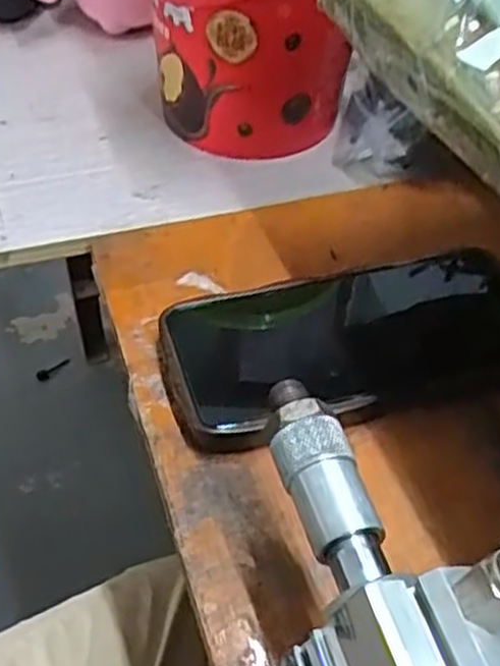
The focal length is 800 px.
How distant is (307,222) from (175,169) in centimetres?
8.8

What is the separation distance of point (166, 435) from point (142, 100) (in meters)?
0.257

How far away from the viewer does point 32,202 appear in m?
0.441

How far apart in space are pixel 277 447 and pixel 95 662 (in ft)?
0.756

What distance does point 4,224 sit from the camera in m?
0.425

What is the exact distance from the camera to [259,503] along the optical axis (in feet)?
1.017

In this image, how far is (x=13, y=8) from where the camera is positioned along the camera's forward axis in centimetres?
56.7

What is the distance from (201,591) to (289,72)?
0.912 feet

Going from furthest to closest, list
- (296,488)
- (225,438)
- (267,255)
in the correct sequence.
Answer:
(267,255), (225,438), (296,488)

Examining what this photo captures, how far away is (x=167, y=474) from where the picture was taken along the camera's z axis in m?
0.320

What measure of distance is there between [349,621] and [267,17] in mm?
313

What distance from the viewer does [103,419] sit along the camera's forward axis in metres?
1.229

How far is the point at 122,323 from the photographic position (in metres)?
0.376

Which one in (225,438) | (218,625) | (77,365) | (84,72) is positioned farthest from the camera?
(77,365)

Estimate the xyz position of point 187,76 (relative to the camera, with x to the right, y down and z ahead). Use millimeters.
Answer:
(-35, -135, 445)

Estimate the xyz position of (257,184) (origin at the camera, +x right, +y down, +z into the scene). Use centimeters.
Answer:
(0.3, -8.0, 45.6)

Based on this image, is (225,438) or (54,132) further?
(54,132)

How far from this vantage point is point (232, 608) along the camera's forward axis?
28.2 cm

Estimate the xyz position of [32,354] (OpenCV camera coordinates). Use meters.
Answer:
(-0.359, 0.039, 1.292)

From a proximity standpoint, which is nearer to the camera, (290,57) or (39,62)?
(290,57)

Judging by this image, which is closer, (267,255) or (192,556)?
(192,556)

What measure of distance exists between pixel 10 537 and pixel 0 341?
0.357 metres

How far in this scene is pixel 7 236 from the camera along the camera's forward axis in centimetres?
41.9
